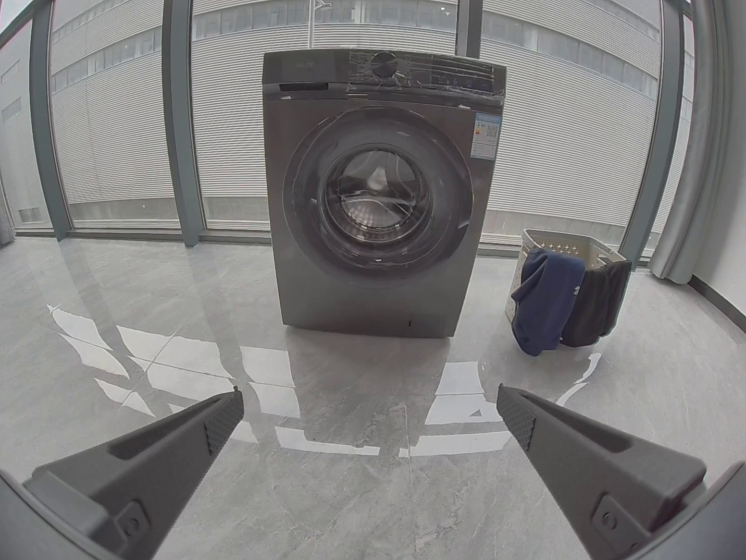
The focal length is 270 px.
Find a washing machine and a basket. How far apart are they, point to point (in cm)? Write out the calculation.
Washing machine: pixel (380, 142), depth ≈ 60.2 cm
Basket: pixel (588, 248), depth ≈ 91.6 cm
Offset across the image ≈ 91.5 cm
Depth offset = 91.6 − 60.2 = 31.4 cm
Distance = √(offset across the image² + depth offset²) = √(91.5² + 31.4²) = 96.7 cm
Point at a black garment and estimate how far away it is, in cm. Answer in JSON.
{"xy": [592, 320], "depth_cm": 74.1}
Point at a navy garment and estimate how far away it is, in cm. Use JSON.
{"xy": [550, 276], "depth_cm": 71.6}
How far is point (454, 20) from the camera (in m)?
1.01
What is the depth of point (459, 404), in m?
0.67
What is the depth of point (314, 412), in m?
0.64
